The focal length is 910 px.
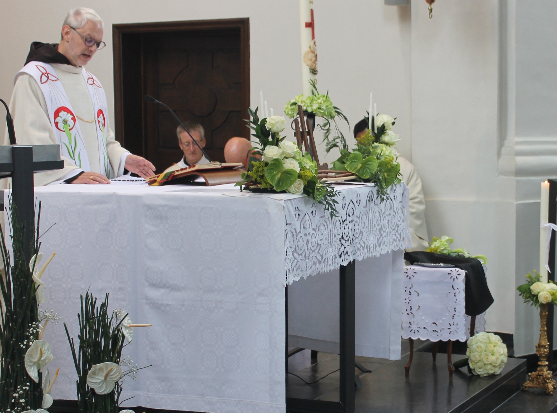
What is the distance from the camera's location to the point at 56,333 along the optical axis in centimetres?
381

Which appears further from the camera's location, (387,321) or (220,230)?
(387,321)

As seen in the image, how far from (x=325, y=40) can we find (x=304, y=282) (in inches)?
120

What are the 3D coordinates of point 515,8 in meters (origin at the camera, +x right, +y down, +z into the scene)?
(1.73, -1.44, 6.68)

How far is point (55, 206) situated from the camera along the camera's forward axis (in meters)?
3.78

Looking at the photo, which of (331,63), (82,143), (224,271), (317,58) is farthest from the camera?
(331,63)

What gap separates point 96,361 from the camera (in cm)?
312

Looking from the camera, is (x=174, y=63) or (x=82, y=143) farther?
(x=174, y=63)

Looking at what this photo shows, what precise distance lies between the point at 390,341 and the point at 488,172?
8.15ft

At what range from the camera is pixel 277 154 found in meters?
3.59

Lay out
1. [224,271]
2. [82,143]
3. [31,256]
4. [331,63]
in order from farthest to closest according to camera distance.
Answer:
[331,63] > [82,143] > [224,271] > [31,256]

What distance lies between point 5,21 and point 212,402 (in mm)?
5821

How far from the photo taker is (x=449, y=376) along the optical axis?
5.29 m

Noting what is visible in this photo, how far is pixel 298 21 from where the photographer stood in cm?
764

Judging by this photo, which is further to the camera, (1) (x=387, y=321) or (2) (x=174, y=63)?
(2) (x=174, y=63)

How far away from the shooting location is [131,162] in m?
4.87

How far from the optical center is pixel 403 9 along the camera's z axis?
722cm

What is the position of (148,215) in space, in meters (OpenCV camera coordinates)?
(-0.51, 0.04, 3.64)

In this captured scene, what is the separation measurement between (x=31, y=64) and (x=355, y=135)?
120 inches

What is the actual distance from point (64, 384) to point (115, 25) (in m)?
4.86

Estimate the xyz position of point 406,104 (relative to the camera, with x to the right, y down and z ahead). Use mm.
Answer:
(1016, -807, 7230)

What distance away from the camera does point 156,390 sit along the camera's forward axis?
12.0 ft

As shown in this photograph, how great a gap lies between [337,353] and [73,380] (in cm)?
208
